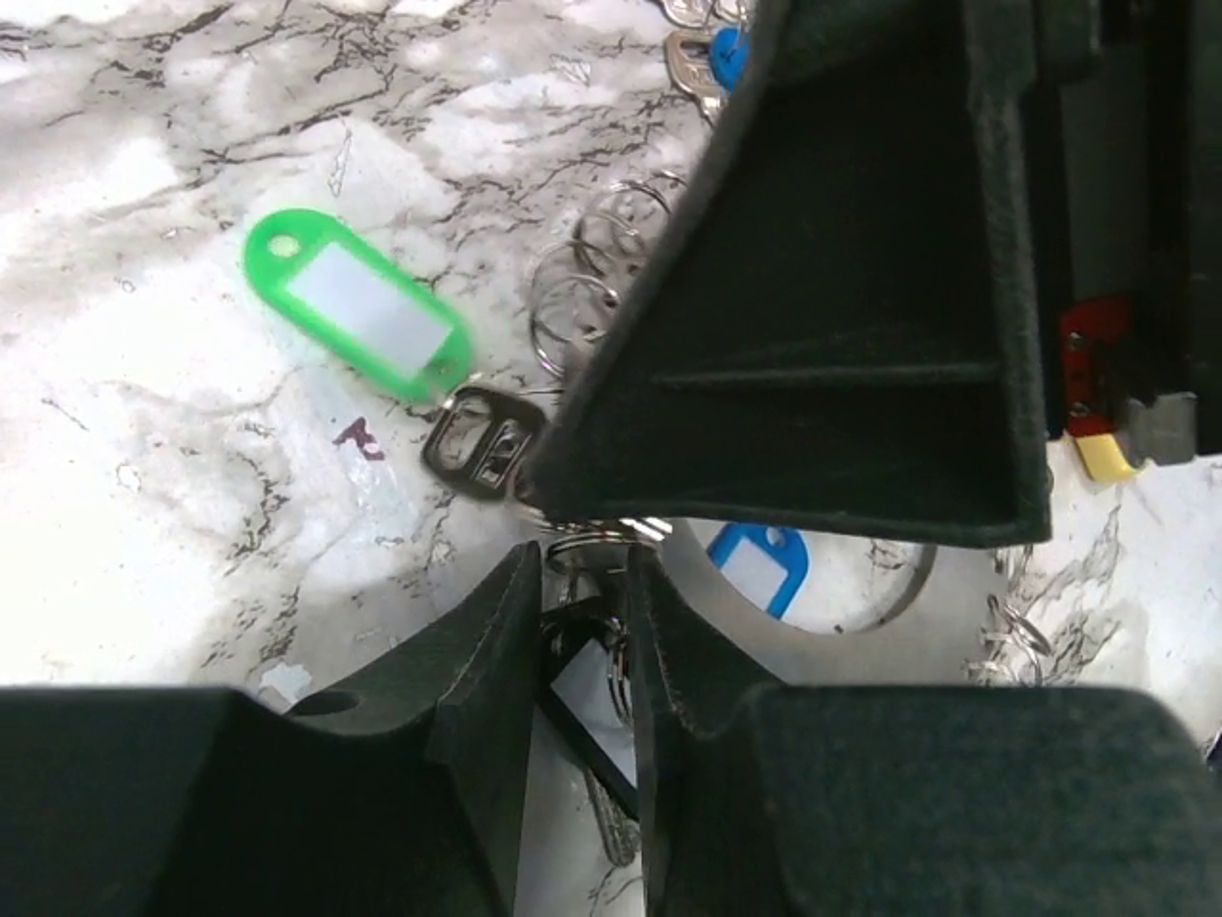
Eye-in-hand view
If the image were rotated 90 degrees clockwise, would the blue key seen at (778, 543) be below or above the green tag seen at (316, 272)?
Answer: Below.
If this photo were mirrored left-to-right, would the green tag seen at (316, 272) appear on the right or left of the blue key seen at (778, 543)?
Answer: Right.
